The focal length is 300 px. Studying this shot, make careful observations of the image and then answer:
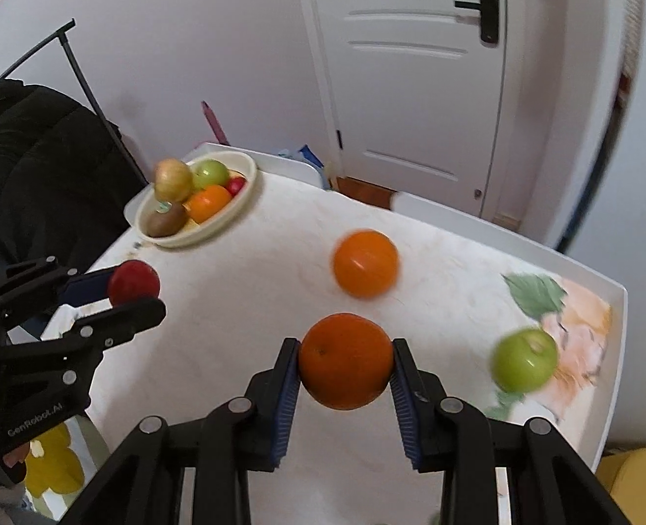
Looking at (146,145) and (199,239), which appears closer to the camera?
(199,239)

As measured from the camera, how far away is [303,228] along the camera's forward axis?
0.338 metres

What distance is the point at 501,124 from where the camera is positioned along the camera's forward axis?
0.858 m

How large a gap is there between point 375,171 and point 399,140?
0.848 ft

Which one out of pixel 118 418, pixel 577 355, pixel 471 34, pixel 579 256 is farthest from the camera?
pixel 471 34

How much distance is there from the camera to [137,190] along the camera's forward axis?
656 millimetres

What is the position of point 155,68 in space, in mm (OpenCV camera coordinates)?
(-505, -573, 654)

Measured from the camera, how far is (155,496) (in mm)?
42

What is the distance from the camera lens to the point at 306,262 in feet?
1.003

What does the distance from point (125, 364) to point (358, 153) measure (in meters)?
1.394

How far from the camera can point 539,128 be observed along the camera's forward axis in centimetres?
76.3

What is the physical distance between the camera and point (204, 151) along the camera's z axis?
48.1cm

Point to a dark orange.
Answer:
[345, 362]

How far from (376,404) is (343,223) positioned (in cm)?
19.5

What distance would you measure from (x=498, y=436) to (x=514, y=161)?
117.8cm

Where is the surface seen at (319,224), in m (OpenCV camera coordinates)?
(-0.004, -0.042, 0.336)

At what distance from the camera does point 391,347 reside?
102 millimetres

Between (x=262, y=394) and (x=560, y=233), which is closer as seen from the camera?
(x=262, y=394)
